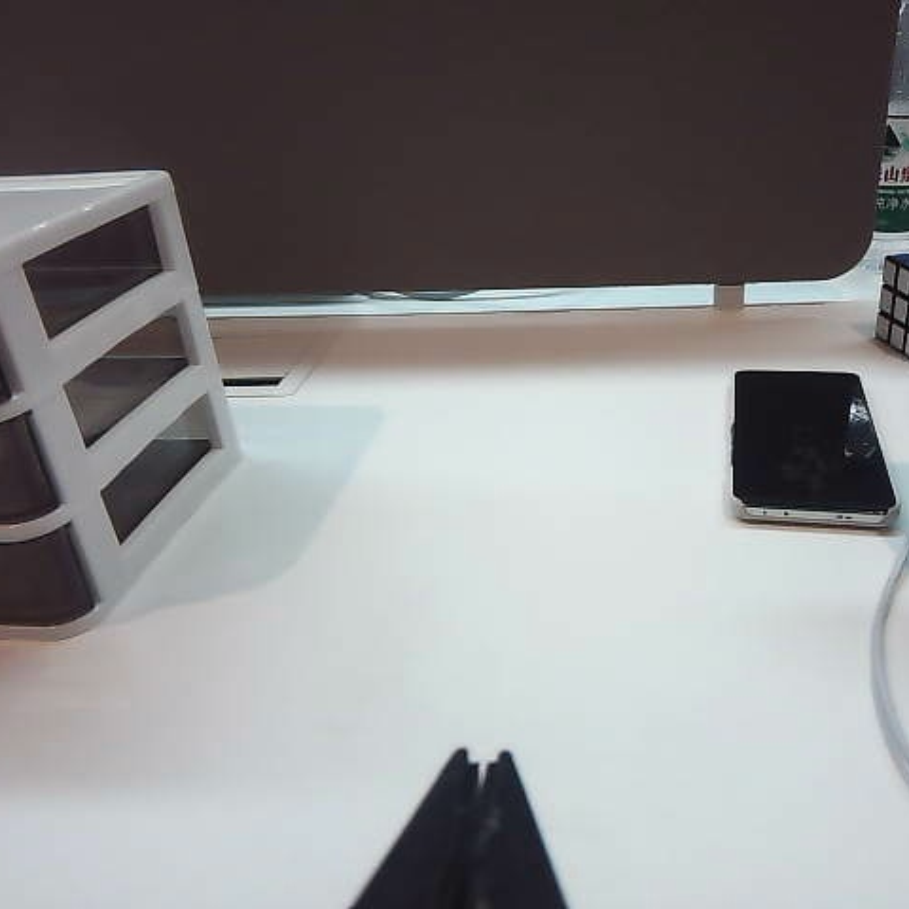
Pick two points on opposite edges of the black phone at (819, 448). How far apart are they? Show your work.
Real size ≈ 7.7 cm
Edges: (730, 448), (881, 448)
Size in pixels = 881 - 730 = 151 px
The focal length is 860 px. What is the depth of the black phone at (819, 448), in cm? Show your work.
Distance from the camera = focal length · real size / size in pixels = 860 · 7.7 / 151 = 43.9 cm
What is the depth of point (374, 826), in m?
0.271
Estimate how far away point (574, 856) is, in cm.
25.8
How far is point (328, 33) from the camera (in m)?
0.576
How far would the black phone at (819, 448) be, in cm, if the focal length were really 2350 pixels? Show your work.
Distance from the camera = focal length · real size / size in pixels = 2350 · 7.7 / 151 = 119.8 cm
